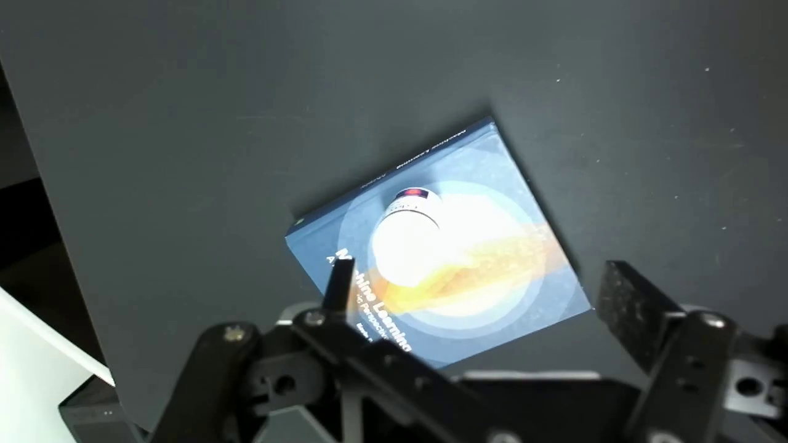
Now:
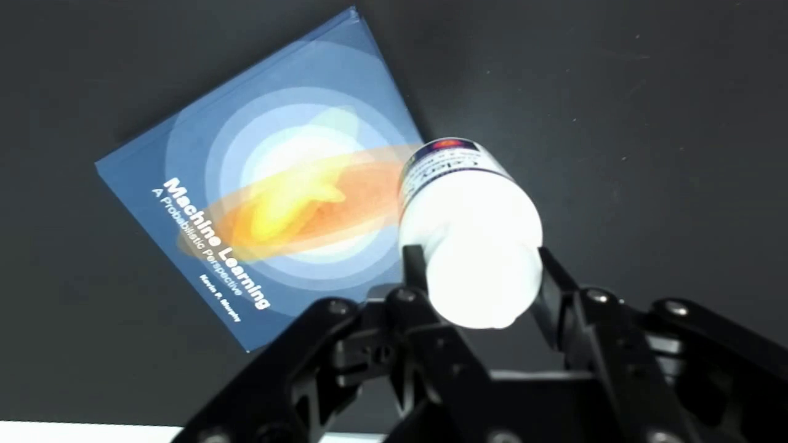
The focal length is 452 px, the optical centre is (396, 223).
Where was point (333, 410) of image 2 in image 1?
on the gripper
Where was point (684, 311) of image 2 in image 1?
on the gripper
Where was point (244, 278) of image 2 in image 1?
[391, 327]
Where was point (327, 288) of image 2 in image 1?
[461, 337]
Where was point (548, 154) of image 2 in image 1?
[652, 223]
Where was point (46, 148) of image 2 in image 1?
[243, 224]
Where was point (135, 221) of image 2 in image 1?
[302, 278]
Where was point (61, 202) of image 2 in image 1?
[249, 263]
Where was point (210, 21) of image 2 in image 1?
[373, 130]
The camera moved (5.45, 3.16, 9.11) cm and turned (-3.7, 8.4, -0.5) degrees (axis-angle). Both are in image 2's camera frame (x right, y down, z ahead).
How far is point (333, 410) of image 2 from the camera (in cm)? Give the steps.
In image 1: it moves with the camera, so can't triangulate
Depth by eye ≈ 11.5 cm
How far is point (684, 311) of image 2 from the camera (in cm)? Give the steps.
In image 1: it moves with the camera, so can't triangulate
Depth by eye ≈ 11.6 cm
